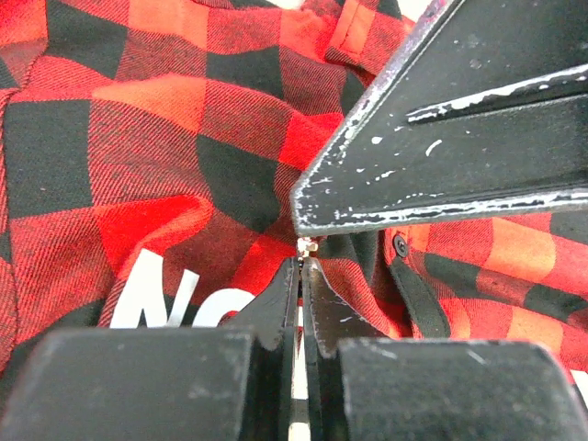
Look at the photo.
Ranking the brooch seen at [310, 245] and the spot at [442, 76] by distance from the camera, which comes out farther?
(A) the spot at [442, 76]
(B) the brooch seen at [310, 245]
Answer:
B
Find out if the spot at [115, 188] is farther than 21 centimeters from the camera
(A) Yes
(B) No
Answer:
B
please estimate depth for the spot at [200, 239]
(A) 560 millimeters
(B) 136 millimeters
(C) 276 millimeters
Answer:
B
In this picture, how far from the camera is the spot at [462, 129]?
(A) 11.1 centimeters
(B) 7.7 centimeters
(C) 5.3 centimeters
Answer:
B
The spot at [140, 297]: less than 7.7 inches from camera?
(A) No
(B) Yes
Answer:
B
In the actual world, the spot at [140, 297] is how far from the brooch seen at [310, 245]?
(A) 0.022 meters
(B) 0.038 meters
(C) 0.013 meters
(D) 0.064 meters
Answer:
D
